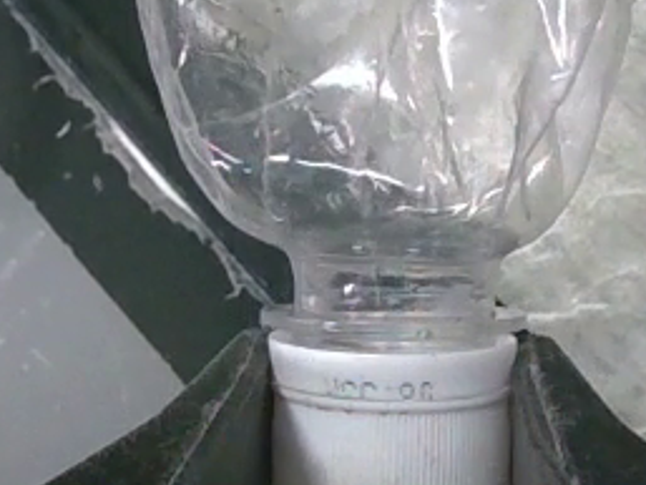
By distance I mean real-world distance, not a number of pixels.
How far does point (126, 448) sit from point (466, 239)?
0.047 metres

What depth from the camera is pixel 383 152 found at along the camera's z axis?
0.122 m

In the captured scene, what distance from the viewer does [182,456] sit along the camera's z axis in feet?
0.324

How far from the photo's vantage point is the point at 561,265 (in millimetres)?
353

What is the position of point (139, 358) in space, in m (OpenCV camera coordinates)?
(-0.071, 0.046, 0.447)

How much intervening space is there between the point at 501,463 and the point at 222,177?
0.158ft

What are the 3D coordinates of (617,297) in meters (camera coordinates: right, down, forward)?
(0.096, 0.018, 0.345)

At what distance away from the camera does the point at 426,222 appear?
0.125 m

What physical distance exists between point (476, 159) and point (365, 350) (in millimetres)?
25

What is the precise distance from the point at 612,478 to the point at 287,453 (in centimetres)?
5.0

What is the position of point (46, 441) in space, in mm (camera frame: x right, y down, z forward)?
(-115, 84, 480)

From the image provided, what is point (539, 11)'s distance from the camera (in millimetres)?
118

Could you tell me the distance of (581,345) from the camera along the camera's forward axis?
35.4 cm

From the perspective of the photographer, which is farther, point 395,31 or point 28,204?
point 28,204

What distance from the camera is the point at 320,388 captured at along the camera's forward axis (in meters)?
0.125

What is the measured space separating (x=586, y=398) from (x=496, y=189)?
0.028m

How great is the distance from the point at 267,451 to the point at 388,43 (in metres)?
0.051

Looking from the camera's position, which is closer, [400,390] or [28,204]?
[400,390]

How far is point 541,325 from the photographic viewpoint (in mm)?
360

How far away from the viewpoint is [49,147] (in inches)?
17.74
